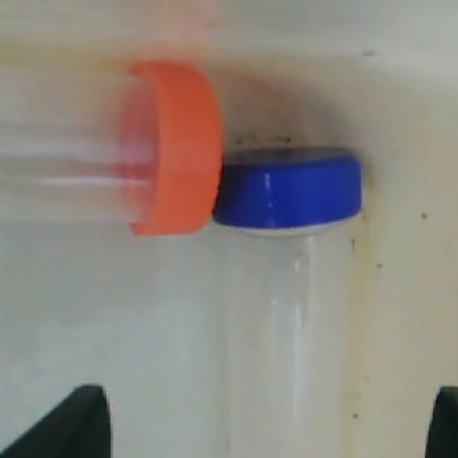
What left-right shift would put the TCP in line with the orange-capped tube at pixel (170, 144)?
Options: 2.0 cm left | 2.0 cm right
=> 2.0 cm left
how far do the fingers have to go forward to get to the orange-capped tube at pixel (170, 144)
Options: 1.9 cm | 3.2 cm
=> 3.2 cm
Am I supposed to move up or down in my camera frame to point at the orange-capped tube at pixel (170, 144)?
Options: down | up
=> up
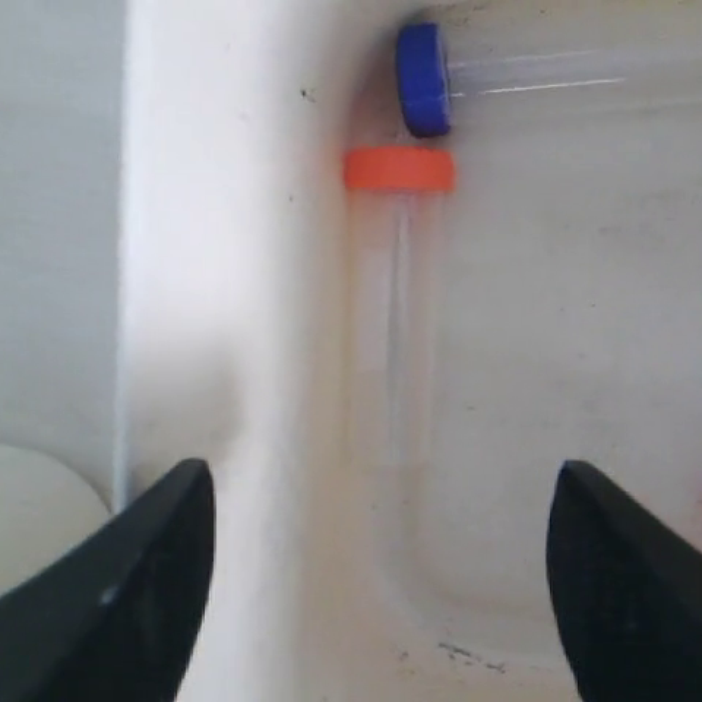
What left-right shift would put the TCP in line with the blue-capped tube at pixel (553, 70)?
Options: 5.6 cm left | 5.6 cm right
=> 5.6 cm right
how far do the fingers have to go forward to get to the blue-capped tube at pixel (553, 70)
Options: 14.8 cm | 22.9 cm | 9.6 cm | 6.2 cm
=> 14.8 cm
Am I supposed to move up or down in my camera frame to point at the blue-capped tube at pixel (553, 70)?
Options: up | down
=> up
